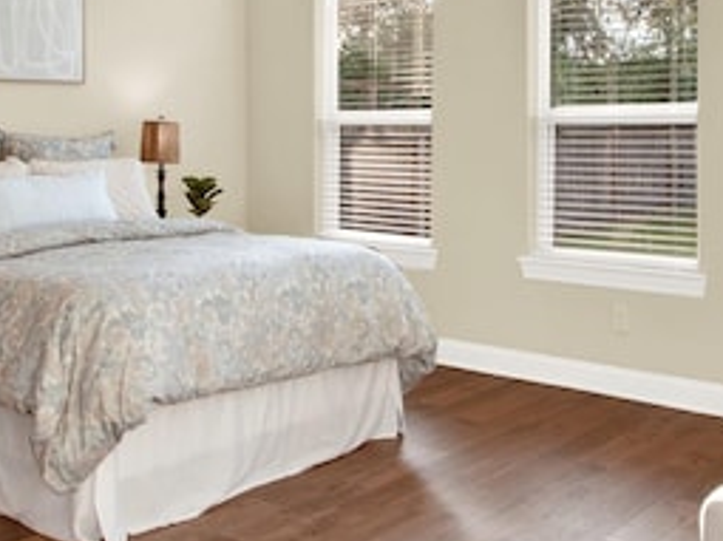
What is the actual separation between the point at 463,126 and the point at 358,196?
2.85 ft

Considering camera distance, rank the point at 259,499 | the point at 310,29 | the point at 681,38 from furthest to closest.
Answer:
the point at 310,29 → the point at 681,38 → the point at 259,499

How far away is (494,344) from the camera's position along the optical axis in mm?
5130

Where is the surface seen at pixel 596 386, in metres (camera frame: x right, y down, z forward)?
(1.07, 0.52, 4.76)

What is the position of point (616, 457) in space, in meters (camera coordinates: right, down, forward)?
(0.93, 0.67, 3.86)

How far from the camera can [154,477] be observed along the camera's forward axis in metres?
3.22

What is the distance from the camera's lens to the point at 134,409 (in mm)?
2943

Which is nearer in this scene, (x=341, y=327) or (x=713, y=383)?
(x=341, y=327)

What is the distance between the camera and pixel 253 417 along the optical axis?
11.5ft

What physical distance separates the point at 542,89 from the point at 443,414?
1616 millimetres

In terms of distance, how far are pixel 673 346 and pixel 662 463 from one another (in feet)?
2.71

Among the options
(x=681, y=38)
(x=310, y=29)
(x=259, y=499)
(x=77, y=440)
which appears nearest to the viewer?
(x=77, y=440)

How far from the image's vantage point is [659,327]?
452cm

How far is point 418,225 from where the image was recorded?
5443 millimetres

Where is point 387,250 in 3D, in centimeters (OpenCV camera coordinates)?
(14, -11, 551)

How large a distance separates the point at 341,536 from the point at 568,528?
682 millimetres

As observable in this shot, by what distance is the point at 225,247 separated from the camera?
3.78 metres

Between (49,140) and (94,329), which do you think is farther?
(49,140)

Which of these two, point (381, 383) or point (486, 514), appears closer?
point (486, 514)

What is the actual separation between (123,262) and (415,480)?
1234 millimetres

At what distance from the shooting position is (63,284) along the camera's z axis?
3100 mm

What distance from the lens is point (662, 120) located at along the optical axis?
447 cm

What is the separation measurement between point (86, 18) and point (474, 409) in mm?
2756
